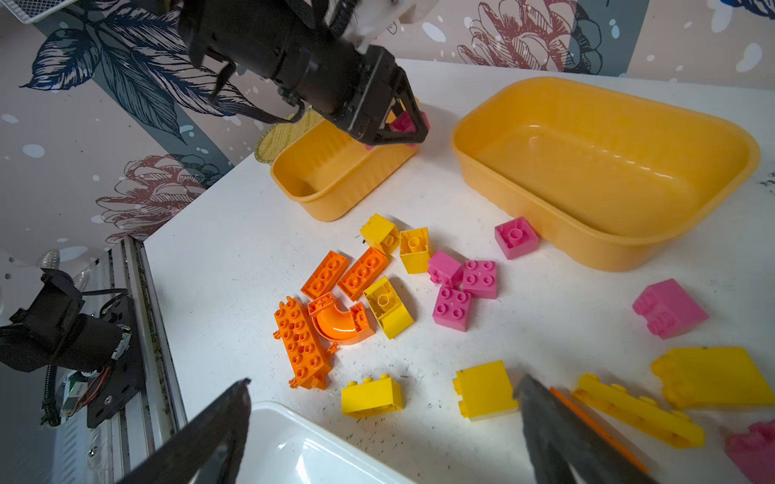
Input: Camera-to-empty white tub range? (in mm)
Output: 247
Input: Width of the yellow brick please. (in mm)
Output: 40
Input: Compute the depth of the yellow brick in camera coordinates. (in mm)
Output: 210
